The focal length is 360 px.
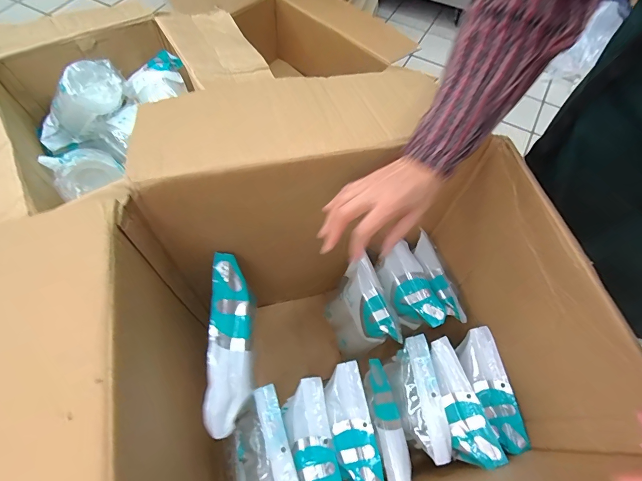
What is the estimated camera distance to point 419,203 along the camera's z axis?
425mm

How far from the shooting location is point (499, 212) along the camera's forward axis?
0.541 metres

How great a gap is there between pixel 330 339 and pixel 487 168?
56.5cm

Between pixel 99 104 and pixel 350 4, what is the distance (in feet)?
4.283

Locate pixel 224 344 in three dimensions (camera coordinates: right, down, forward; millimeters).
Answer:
(-151, 163, 563)

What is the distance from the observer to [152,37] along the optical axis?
106.2 cm

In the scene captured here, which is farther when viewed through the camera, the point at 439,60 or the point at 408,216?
the point at 439,60

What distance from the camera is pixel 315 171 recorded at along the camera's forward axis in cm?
50.0

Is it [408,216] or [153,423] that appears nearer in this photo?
[408,216]

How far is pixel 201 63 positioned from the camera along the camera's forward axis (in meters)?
0.901

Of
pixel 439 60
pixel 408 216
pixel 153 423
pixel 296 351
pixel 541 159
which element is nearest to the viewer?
pixel 408 216

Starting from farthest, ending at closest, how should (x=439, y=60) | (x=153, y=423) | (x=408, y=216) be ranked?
(x=439, y=60), (x=153, y=423), (x=408, y=216)

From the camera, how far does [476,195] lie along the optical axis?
1.893 feet

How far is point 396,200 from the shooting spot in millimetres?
414

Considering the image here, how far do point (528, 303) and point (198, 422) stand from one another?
1.828 feet

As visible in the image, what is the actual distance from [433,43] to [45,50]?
1612 millimetres

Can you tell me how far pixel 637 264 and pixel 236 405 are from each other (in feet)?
1.985

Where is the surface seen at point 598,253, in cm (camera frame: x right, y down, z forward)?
(41.4, 2.0, 53.8)

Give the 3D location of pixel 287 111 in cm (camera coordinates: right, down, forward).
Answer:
(-5.6, -21.9, 61.2)

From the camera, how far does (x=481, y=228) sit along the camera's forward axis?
0.585 metres

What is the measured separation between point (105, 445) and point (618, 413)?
0.521 meters

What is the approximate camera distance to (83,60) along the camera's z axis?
3.071 ft

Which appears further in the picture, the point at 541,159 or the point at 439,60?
the point at 439,60
